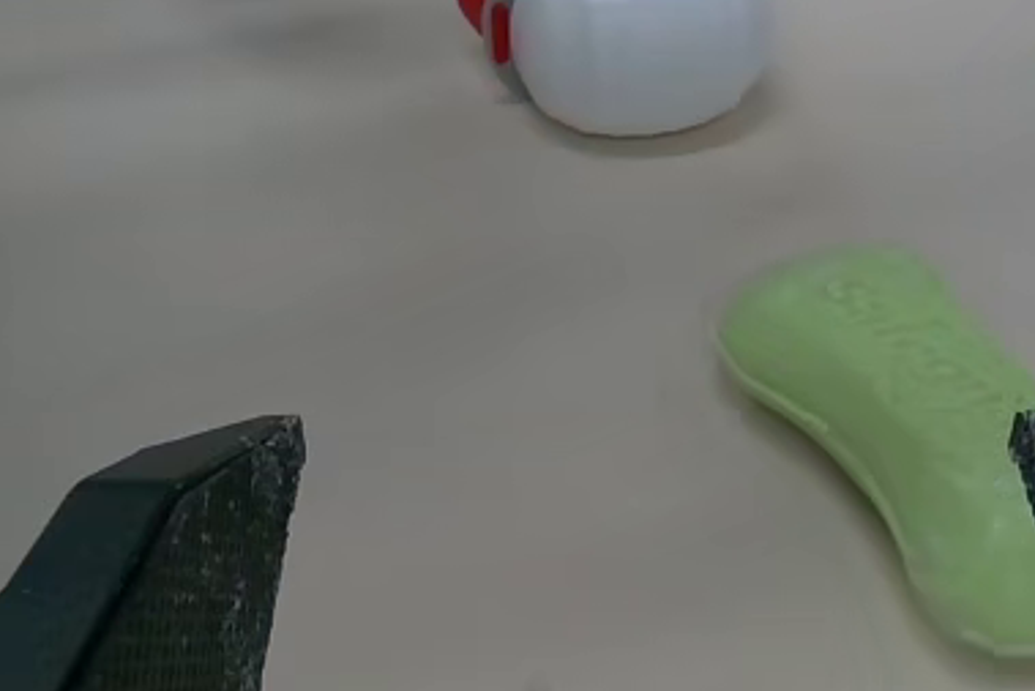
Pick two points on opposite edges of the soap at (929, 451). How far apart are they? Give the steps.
True span ≈ 3.5 cm
Edge pixels: (869, 501), (1027, 371)
Span in the image = sqrt((1027 - 869)^2 + (501 - 371)^2) = 205 px
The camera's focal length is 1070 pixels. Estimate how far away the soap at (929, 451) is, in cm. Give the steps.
Distance from the camera = focal length * true span / span in the image = 1070 * 3.5 / 205 = 18.3 cm
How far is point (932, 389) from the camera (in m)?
0.177
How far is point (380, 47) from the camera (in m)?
0.294
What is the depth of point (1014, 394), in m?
0.178
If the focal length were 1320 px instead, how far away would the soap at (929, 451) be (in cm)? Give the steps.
Distance from the camera = focal length * true span / span in the image = 1320 * 3.5 / 205 = 22.5 cm
